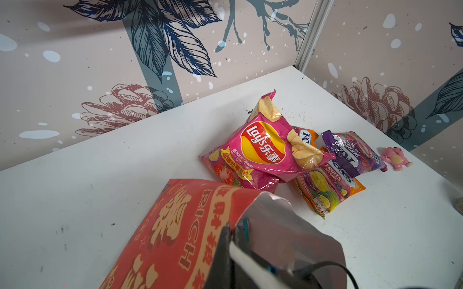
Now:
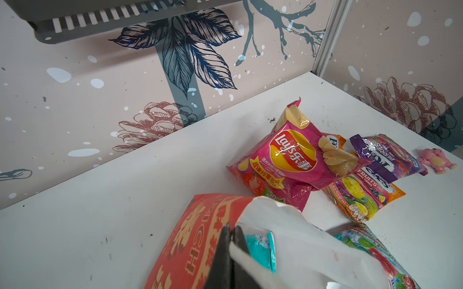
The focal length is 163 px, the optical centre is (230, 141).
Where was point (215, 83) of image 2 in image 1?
[193, 69]
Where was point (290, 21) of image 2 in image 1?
[273, 10]
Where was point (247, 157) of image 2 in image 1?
[219, 147]
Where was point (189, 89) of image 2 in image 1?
[164, 73]
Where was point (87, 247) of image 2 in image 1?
[39, 237]
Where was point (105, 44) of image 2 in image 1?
[60, 10]
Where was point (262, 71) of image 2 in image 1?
[244, 60]
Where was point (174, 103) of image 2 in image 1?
[147, 87]
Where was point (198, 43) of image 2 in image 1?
[173, 22]
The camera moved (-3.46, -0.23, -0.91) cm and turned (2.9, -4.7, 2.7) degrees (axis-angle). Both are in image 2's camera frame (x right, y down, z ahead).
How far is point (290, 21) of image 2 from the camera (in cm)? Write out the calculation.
Same point in image 1: (273, 10)
Lens distortion: small, but non-square pixels can throw off triangulation
Depth ≈ 55.0 cm
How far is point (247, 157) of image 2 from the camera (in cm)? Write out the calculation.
Same point in image 1: (219, 147)
Lens distortion: small
Corrected for the turn = (219, 147) rotated by (-2.9, 4.7, -2.7) degrees = (233, 155)
Parallax in x = 233 − 247 = -14 px
Pixels from centre = 233 − 230 = 3 px
Depth = (focal length × move right − pixels from centre × move ahead) / parallax = (163 × (-3.46) − 3 × (-0.91)) / (-14) = (-563.98 − (-2.73)) / (-14) = -561.25 / (-14) = 40.1 cm
